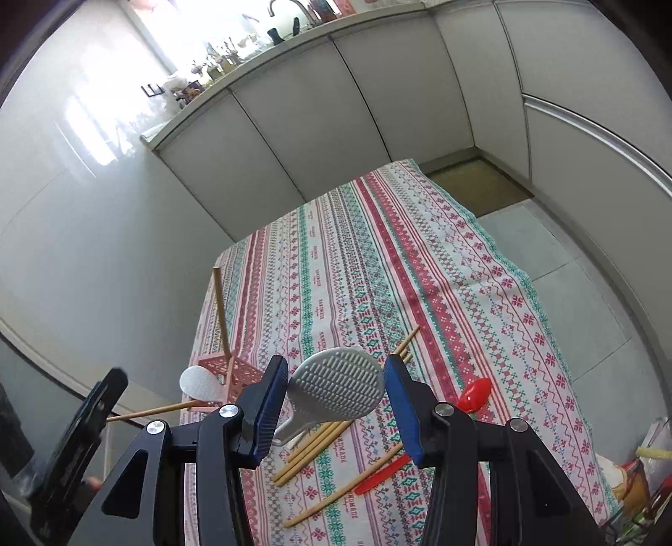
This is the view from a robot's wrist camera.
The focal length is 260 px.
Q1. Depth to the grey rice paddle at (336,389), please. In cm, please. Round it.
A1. Looks like 12 centimetres.

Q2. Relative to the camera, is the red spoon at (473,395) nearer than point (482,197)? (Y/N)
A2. Y

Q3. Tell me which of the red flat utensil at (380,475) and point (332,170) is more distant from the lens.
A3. Point (332,170) is further away.

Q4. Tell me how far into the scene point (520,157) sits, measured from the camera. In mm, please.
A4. Its depth is about 630 millimetres.

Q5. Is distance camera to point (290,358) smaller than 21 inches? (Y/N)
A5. Y

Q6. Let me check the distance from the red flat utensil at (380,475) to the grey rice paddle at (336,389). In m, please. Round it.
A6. Best guess: 0.19 metres.

